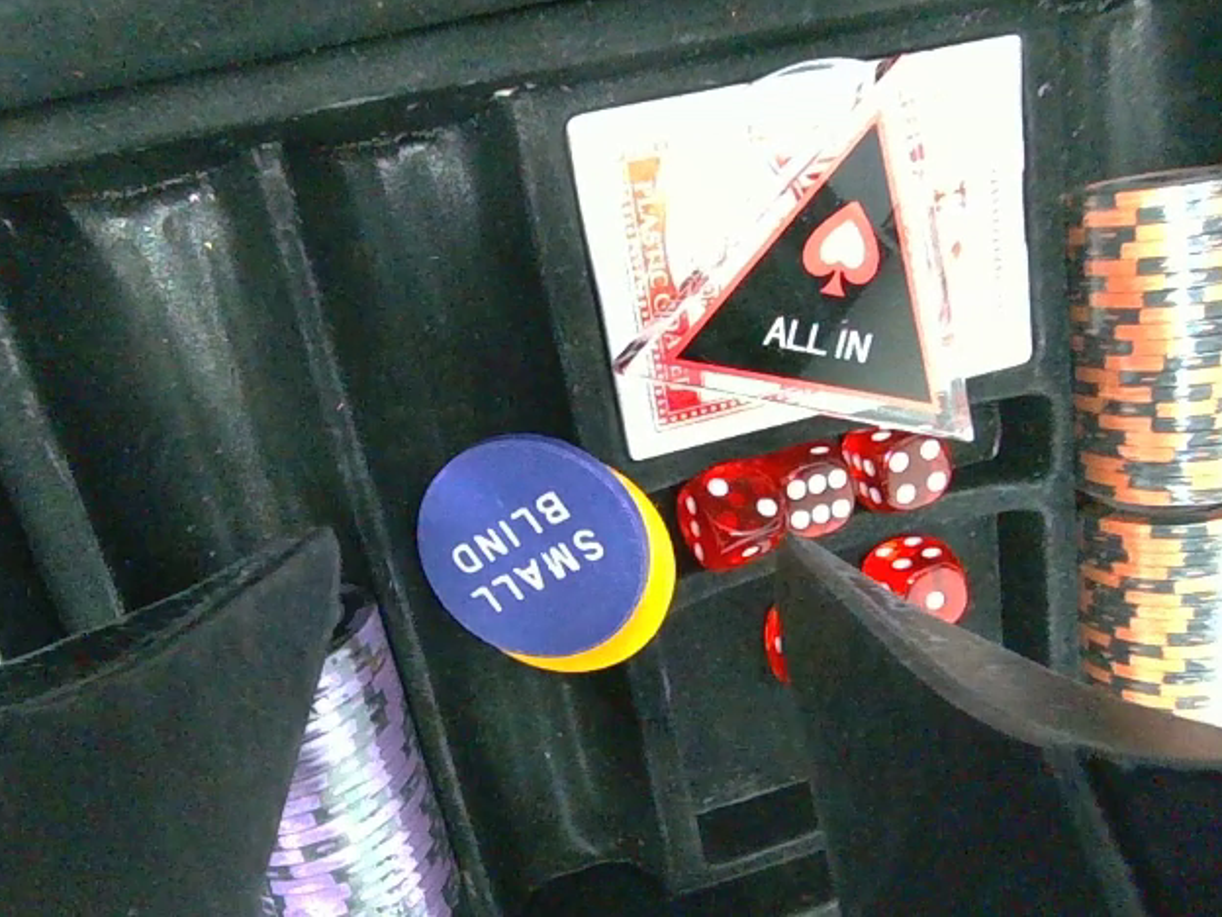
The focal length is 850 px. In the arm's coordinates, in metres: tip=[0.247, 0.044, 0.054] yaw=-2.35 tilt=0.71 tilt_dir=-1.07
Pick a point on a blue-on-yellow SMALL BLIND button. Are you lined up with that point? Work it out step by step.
Blue-on-yellow SMALL BLIND button: at (535, 545)
Going straight down, the gripper lands at: (538, 526)
Gap right in the picture ≈ -0.001 m
Gap up in the picture ≈ -0.005 m
Picture right, in the arm's axes = (cos(yaw), sin(yaw)) = (cos(-2.35), sin(-2.35)) = (-0.703, -0.711)
Picture up, in the arm's axes = (-sin(yaw), cos(yaw)) = (0.711, -0.703)
Move = gap right * picture right + gap up * picture up = -0.001 * (-0.703, -0.711) + (-0.005) * (0.711, -0.703) = (-0.003, 0.004) m
New position = tip + move = (0.247, 0.044) + (-0.003, 0.004) = (0.244, 0.048) m
Length of the move = sqrt((-0.003)^2 + 0.004^2) = 0.005 m
Lined up (within 0.02 m)? 0.005 < 0.02, so yes
